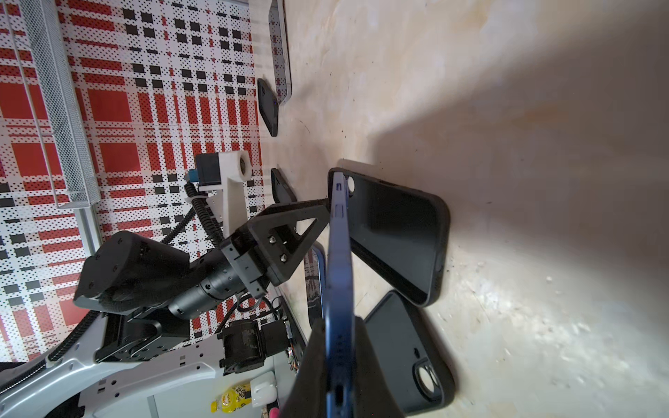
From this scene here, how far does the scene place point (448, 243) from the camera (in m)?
0.144

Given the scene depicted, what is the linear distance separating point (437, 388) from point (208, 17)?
0.861 m

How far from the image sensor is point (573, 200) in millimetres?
90

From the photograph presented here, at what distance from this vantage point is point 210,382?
819 millimetres

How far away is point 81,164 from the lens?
0.533 metres

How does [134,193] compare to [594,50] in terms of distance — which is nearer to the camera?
[594,50]

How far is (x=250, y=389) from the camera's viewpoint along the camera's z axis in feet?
2.808

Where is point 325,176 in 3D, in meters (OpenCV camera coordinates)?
(-0.016, -0.033, 0.295)

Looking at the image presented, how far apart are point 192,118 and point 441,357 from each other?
29.86 inches

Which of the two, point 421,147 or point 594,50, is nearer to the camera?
point 594,50

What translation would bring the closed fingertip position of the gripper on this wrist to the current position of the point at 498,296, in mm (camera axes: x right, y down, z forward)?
(83, -6, 26)

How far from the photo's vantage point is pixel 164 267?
0.219m

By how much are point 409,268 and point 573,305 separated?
8.7 centimetres

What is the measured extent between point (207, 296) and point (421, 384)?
21.9 centimetres

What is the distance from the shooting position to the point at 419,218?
0.509 feet

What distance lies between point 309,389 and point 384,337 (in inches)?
6.74

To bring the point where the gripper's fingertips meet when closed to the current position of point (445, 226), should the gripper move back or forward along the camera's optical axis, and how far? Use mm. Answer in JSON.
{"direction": "forward", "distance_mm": 47}

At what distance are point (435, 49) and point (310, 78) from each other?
0.203 meters

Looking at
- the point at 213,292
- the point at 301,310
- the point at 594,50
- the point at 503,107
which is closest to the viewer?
the point at 594,50

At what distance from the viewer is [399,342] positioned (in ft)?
0.633

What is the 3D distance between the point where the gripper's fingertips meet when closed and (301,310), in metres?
0.417

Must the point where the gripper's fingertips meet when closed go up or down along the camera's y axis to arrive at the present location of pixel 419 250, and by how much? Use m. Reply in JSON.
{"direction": "up", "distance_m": 0.021}

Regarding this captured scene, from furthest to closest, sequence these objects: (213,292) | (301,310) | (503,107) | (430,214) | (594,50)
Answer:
(301,310) → (213,292) → (430,214) → (503,107) → (594,50)

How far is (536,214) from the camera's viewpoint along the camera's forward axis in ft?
0.334

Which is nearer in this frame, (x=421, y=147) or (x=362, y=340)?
(x=362, y=340)

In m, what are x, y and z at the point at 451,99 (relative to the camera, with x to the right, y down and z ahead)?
(0.063, -0.055, 0.131)

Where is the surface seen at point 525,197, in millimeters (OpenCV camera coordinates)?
(84, -3, 105)
